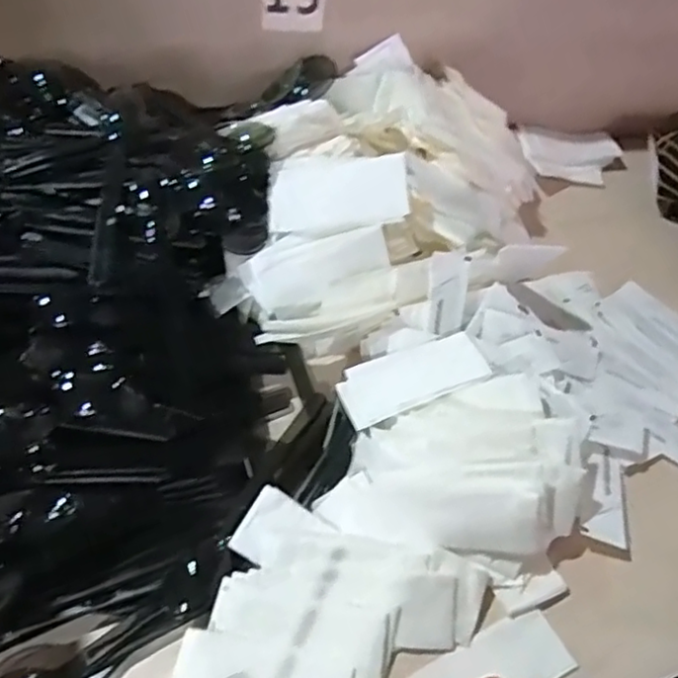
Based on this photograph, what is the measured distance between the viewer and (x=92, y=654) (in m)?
0.374

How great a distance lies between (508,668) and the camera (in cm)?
38.0

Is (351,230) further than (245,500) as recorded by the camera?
Yes

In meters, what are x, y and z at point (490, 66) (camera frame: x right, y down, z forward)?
(0.196, -0.352, 0.861)

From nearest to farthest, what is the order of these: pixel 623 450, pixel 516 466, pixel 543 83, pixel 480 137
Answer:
pixel 516 466
pixel 623 450
pixel 480 137
pixel 543 83

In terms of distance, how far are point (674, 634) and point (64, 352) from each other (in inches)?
15.79

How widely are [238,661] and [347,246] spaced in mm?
274

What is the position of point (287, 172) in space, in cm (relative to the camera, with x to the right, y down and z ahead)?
(-3.7, -11.9, 47.6)

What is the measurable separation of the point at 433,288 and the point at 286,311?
105 mm

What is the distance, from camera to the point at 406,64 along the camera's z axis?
21.54 inches

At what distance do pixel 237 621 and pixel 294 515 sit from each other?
6.7cm

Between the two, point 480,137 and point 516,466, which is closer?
point 516,466

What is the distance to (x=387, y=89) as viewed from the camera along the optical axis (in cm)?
56.9

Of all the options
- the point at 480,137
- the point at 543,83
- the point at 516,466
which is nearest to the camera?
the point at 516,466

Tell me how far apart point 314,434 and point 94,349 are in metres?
0.154

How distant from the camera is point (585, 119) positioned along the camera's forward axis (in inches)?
32.98

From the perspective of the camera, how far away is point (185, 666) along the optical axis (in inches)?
14.66

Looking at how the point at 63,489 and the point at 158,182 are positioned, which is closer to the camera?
the point at 63,489

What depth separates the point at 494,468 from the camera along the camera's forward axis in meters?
0.399

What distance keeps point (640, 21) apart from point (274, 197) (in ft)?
1.691

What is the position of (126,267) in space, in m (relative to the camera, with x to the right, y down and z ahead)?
(-0.138, -0.046, 0.432)

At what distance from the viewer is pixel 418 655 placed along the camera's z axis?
0.386m

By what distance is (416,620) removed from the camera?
0.389m
